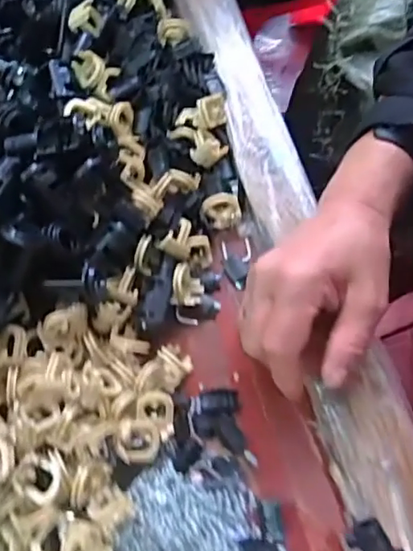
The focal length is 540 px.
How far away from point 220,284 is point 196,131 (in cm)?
11.1

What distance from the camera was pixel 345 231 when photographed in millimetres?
303

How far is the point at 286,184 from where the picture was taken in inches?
14.83

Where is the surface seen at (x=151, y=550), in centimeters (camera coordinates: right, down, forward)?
(-3.0, 14.9, 29.3)

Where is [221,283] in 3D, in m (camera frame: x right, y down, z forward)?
(0.009, 0.006, 0.371)

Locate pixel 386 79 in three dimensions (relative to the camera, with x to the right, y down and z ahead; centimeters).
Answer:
(11.3, -12.5, 36.0)

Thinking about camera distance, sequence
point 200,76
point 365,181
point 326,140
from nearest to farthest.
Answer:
1. point 365,181
2. point 200,76
3. point 326,140

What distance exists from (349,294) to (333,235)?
0.033 metres

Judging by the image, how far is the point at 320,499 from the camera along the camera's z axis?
1.039 ft

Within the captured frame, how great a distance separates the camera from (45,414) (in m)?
0.305

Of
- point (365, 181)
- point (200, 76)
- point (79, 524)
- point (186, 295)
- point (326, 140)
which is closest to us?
point (79, 524)

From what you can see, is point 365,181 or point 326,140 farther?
point 326,140

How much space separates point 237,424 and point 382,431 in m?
0.081

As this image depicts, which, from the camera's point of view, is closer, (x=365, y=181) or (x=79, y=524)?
(x=79, y=524)

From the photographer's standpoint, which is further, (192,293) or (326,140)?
(326,140)

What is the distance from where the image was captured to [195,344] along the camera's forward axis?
1.155 ft

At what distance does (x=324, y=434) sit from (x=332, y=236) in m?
0.116

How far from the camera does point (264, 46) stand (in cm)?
127.5

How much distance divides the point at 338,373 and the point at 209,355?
88 mm

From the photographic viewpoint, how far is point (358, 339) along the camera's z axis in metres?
0.295

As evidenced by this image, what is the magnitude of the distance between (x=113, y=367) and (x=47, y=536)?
98mm

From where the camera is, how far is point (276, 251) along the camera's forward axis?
11.94 inches

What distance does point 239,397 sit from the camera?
339 millimetres
